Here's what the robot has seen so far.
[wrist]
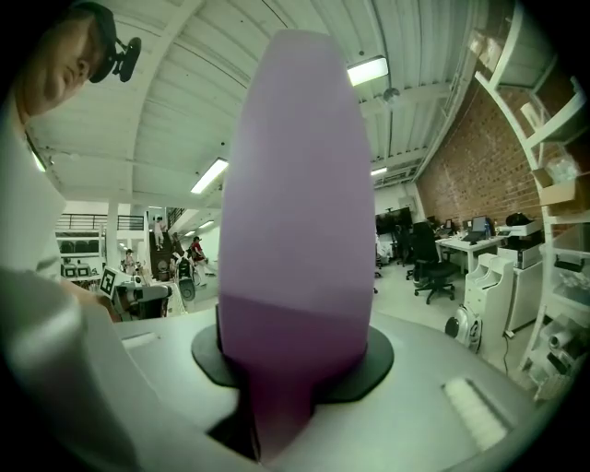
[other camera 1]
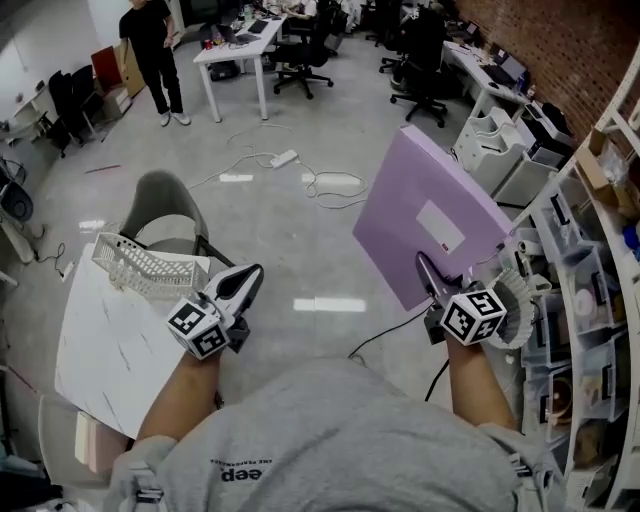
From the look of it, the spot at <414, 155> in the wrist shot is 2.58 m from the camera.
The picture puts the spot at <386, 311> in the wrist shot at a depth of 1.60 m.
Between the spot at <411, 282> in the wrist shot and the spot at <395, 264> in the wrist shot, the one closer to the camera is the spot at <411, 282> in the wrist shot.
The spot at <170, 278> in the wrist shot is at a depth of 2.36 m.
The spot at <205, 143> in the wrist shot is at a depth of 1.70 m.
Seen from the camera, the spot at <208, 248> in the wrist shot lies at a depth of 4.67 m.
